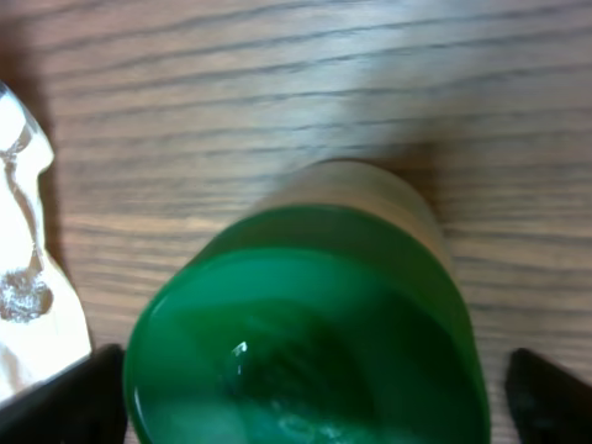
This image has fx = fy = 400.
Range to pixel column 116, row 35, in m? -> about 0.145 m
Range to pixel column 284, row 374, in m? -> about 0.069 m
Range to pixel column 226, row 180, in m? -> about 0.152 m
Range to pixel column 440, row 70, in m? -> about 0.125 m
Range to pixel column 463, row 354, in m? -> about 0.062 m
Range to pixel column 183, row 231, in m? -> about 0.163 m
